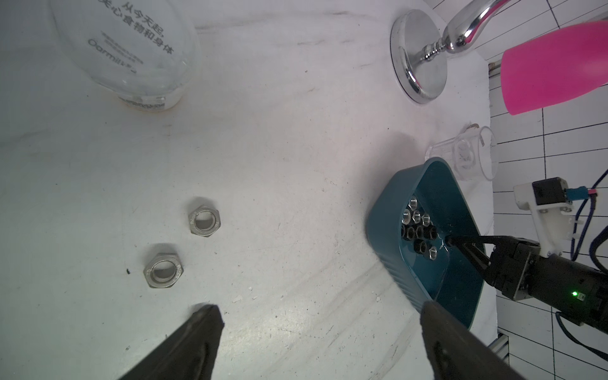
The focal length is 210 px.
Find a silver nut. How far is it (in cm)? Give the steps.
Pixel: (203, 228)
Opposite edges: (202, 206), (206, 236)
Span in the image = sqrt((206 - 202)^2 + (236 - 206)^2) = 30 px
Physical span ≈ 2.5 cm
Depth = focal length * physical span / span in the image = 210 * 2.5 / 30 = 17.5 cm
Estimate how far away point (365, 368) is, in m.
0.30
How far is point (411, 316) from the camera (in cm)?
35.9
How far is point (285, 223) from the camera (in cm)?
23.8
